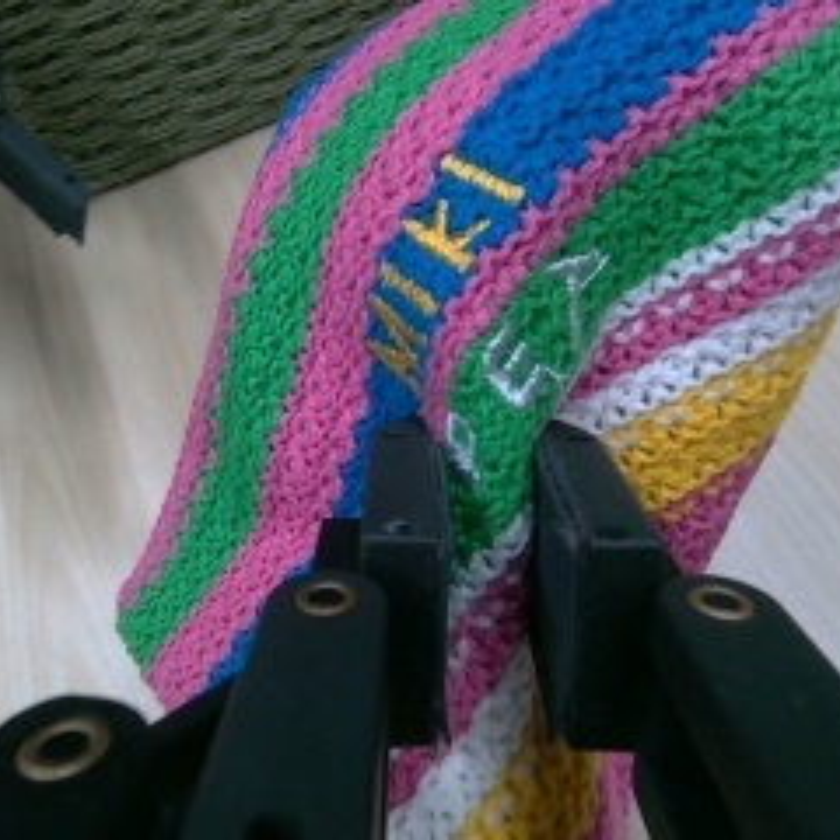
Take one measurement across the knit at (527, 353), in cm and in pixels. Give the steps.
Physical size ≈ 7.7 cm
Edge pixels: (238, 227), (761, 455)
Apparent size = sqrt((761 - 238)^2 + (455 - 227)^2) = 571 px
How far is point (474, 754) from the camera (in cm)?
8.8
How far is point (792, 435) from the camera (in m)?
0.246
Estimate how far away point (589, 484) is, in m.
0.078
